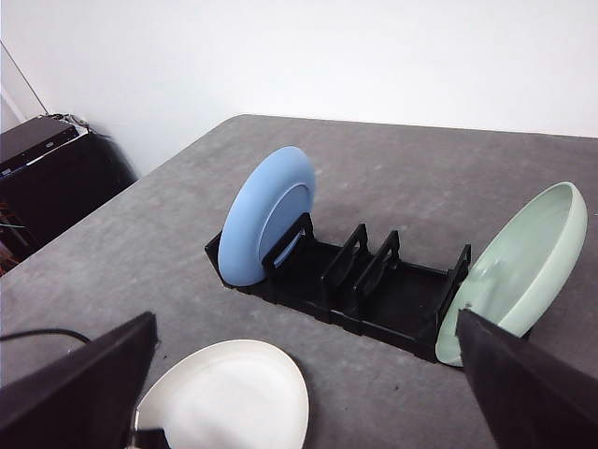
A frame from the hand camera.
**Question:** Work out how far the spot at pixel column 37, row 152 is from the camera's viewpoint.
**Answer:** Roughly 154.8 cm.

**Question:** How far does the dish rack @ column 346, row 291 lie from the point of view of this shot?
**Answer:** 54.7 cm from the camera.

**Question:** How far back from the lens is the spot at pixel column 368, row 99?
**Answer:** It's roughly 88.4 cm from the lens.

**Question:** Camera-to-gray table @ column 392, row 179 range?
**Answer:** It's about 73.4 cm away.

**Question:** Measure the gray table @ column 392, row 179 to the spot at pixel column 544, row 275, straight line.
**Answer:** Approximately 44.5 cm.

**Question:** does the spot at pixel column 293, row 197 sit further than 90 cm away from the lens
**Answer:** No.

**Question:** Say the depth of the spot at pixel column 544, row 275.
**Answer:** That's 30.4 cm.

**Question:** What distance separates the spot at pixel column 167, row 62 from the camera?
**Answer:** Maybe 119.9 cm.

